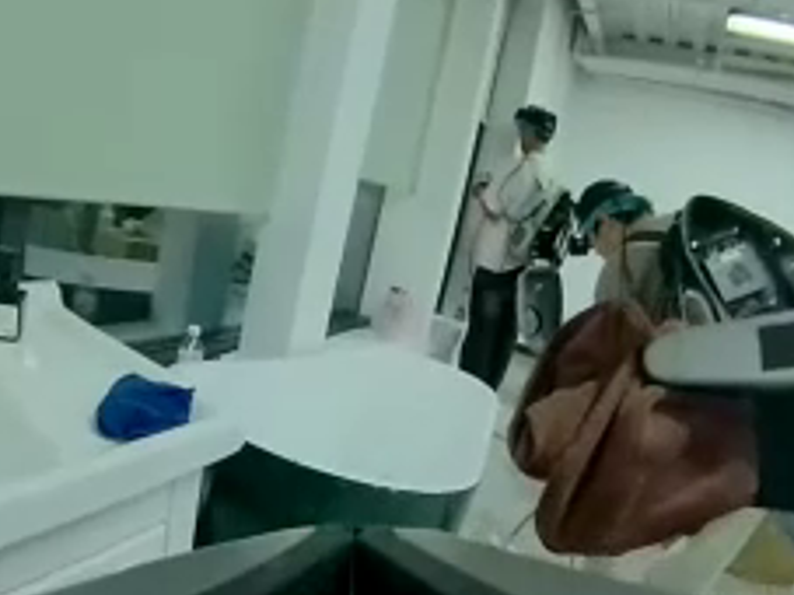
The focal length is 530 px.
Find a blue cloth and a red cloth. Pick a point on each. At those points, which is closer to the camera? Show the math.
Blue cloth: pixel (138, 404), depth ≈ 56.4 cm
Red cloth: pixel (634, 460), depth ≈ 20.9 cm
Compare the depths: 20.9 < 56.4
Closer: red cloth
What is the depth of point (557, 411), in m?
0.242
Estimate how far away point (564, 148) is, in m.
4.120
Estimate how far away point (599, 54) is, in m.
3.842
